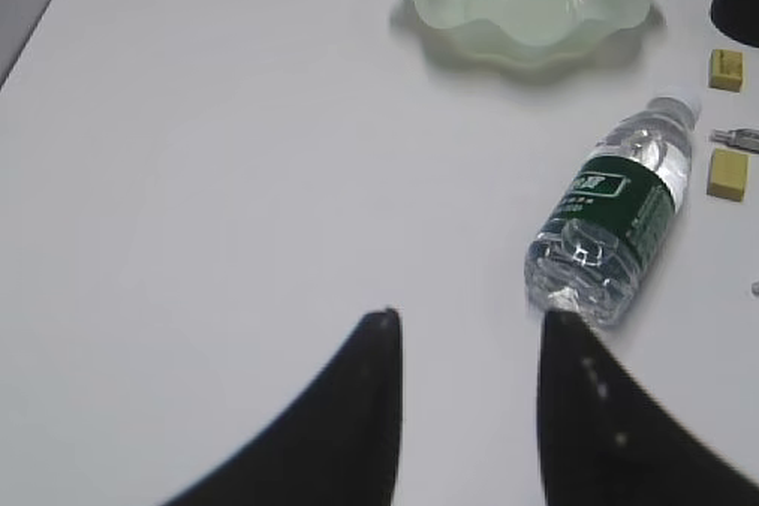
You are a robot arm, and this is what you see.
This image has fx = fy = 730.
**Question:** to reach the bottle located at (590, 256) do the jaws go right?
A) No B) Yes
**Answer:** B

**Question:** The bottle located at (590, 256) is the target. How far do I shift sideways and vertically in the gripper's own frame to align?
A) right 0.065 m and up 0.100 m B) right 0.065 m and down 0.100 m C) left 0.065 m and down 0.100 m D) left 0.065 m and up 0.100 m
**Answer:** B

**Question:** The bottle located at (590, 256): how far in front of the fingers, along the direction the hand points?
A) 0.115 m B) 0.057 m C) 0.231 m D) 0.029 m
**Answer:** C

